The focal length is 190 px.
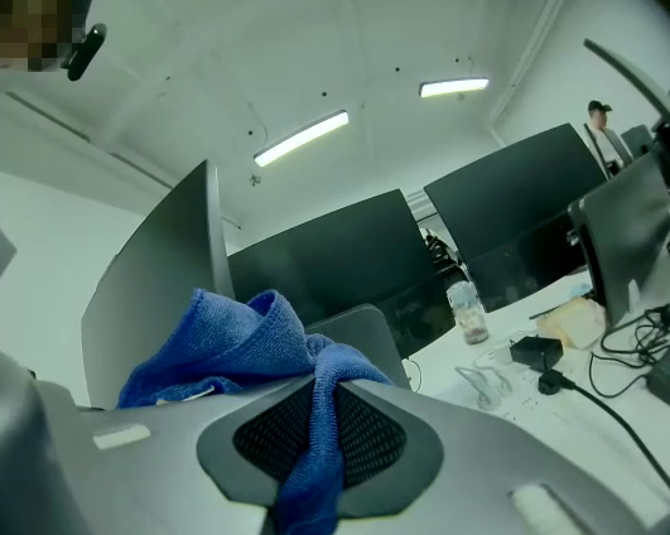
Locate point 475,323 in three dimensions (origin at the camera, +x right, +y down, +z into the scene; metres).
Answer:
(0.412, 0.158, 0.472)

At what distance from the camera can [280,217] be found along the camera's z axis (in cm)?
346.3

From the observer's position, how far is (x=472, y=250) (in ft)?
1.403

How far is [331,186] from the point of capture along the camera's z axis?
331.9 centimetres

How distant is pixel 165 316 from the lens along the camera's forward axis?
0.118 metres

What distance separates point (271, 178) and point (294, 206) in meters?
0.640

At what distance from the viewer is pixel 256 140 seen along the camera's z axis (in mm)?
2315

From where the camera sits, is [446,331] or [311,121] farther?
[311,121]

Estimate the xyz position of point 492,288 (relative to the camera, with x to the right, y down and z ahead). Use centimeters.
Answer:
(39.0, 4.5, 39.3)

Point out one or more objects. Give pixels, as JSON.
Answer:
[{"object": "cloth", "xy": [244, 346]}]

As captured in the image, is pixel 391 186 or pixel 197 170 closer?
pixel 197 170

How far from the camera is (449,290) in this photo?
1.741ft

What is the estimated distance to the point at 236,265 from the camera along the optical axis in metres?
0.437

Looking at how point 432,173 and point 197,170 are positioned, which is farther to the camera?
point 432,173

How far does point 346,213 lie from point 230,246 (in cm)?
299.3

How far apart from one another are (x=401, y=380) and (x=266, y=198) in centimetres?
378.8

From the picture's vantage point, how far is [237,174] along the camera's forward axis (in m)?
2.700

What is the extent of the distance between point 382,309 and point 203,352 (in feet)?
1.227
